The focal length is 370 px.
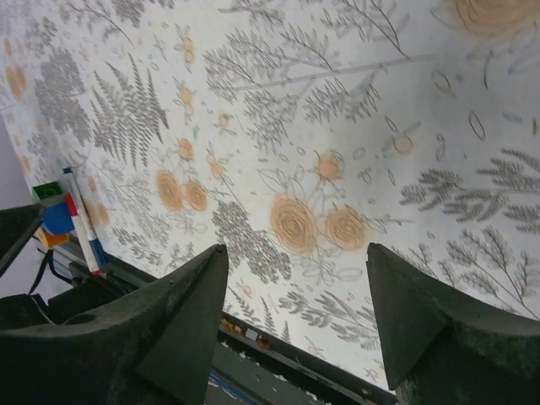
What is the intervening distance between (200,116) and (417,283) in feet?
0.720

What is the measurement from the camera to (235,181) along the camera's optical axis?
27.3 centimetres

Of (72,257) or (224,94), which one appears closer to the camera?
(224,94)

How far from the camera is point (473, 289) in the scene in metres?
0.173

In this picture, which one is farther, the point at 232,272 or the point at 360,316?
the point at 232,272

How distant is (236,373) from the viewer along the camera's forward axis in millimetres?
374

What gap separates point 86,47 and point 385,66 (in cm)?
30.8

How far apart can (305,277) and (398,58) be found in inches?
6.07

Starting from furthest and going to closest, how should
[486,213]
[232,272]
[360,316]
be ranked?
[232,272], [360,316], [486,213]

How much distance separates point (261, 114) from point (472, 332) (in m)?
0.196

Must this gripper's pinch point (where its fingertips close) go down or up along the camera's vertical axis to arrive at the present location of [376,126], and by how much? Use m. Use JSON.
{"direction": "up", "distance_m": 0.058}

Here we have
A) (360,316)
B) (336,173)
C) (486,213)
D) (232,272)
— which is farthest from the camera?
(232,272)

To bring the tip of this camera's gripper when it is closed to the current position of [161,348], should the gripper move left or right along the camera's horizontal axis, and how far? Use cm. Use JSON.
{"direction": "left", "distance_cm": 3.5}

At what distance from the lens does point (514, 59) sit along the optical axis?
13.3 cm

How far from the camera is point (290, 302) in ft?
0.904

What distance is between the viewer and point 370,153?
18.9cm

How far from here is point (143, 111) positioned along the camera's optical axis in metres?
0.329

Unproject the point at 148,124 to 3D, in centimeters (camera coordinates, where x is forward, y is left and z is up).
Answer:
(33.0, 10.6, 6.9)

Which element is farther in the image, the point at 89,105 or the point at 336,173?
the point at 89,105

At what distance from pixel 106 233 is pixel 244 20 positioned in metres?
0.364

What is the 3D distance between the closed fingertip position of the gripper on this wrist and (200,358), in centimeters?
5.7

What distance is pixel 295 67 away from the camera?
20.4cm

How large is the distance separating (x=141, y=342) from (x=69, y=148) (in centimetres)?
47.3

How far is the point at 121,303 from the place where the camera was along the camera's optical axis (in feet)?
0.298

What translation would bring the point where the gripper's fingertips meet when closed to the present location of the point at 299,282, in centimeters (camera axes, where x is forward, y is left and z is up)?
(11.2, -1.1, -3.7)

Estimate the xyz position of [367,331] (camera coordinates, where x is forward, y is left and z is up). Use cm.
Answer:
(23.1, -6.3, -8.4)

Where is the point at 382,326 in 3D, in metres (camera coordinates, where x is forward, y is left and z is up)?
(0.119, -0.038, -0.041)
